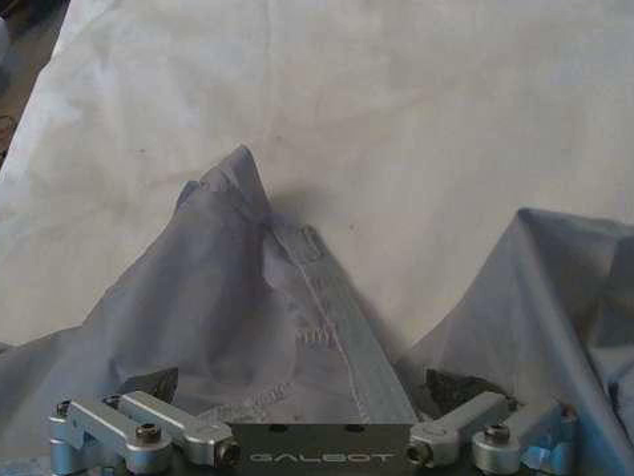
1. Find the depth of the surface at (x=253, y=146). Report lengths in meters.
about 0.370 meters
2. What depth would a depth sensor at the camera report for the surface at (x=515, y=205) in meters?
about 0.248 meters
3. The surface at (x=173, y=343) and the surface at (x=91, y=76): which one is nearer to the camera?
the surface at (x=173, y=343)
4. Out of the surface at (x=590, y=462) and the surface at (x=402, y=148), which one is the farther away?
the surface at (x=402, y=148)
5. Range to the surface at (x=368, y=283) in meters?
about 0.266 meters
